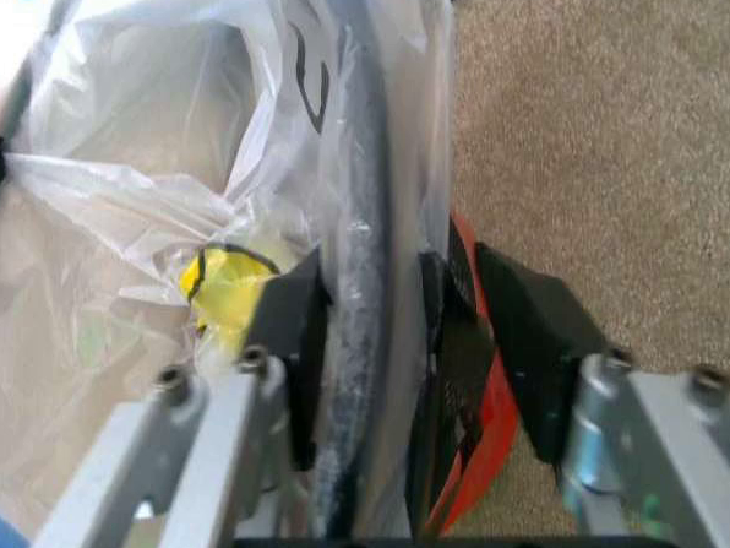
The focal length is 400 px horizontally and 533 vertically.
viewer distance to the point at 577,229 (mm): 290
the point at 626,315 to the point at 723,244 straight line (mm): 61
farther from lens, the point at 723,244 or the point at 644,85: point at 644,85
